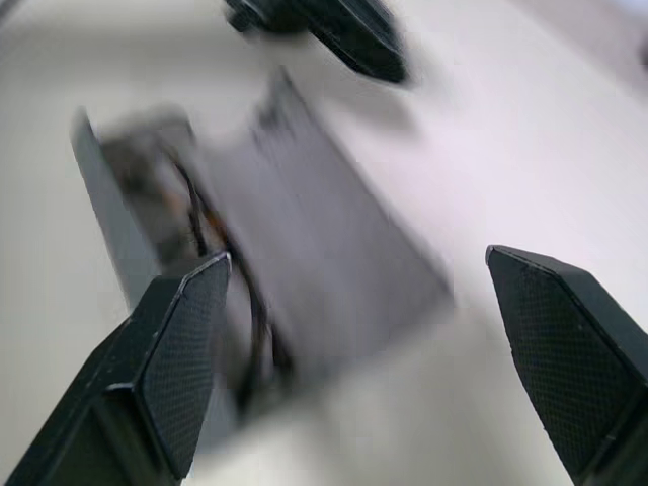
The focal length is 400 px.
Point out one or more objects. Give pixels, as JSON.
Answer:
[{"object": "case", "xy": [334, 232]}]

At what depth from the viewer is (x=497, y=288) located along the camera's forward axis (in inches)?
3.89

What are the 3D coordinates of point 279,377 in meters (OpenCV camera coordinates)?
(-0.016, 0.054, 0.159)

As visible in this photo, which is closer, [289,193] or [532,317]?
[532,317]

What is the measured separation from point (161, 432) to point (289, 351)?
10.4 centimetres

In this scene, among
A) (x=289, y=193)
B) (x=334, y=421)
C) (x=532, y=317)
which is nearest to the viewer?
(x=532, y=317)

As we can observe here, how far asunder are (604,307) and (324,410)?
11.5cm

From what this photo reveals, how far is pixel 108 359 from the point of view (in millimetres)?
60

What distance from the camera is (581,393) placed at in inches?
2.60

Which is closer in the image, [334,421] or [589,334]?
[589,334]

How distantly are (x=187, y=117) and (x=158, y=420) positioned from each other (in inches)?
8.26

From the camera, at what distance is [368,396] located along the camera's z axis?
0.522 ft

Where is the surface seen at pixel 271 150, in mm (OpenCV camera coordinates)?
(-27, -53, 232)

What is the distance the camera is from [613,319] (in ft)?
0.21

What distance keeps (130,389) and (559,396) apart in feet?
0.24

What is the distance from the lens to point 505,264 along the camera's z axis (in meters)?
0.09

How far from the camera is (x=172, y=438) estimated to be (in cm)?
6.6

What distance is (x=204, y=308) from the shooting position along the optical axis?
0.270 feet
